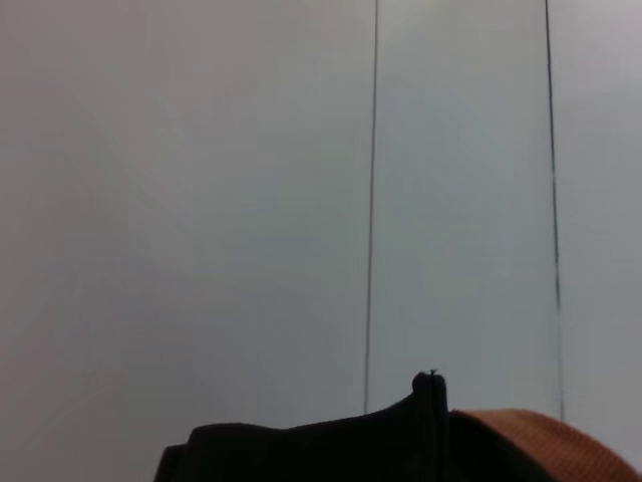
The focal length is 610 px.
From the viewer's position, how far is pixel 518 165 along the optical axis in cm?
90.9

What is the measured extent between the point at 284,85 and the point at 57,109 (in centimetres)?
23.6

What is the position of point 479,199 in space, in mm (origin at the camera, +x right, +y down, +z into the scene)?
(224, -61, 830)

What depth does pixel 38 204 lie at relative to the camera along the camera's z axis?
41.4 cm

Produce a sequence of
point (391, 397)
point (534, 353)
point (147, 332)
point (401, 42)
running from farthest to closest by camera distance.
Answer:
point (534, 353)
point (401, 42)
point (391, 397)
point (147, 332)

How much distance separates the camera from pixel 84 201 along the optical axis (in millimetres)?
437

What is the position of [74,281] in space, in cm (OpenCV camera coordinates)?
(-16.6, 2.6, 42.8)

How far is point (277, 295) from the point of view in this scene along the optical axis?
1.892 feet

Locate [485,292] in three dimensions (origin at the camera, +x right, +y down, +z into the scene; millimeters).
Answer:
(225, 64, 811)

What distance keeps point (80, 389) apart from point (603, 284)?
74.0 centimetres

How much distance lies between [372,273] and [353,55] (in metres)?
0.242

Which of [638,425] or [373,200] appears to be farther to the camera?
[638,425]

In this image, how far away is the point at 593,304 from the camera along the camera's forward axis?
89.3 centimetres

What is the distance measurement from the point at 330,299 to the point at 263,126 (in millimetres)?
186

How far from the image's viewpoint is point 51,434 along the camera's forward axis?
0.411 meters

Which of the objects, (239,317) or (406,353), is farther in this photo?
(406,353)

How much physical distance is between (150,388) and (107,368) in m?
0.039

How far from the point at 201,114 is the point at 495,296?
48.9 centimetres

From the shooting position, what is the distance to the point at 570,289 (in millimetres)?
920

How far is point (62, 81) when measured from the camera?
43.3cm

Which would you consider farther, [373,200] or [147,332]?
[373,200]

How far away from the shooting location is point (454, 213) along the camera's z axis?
789 mm

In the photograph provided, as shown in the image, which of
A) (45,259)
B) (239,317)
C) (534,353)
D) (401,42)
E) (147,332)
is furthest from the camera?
(534,353)
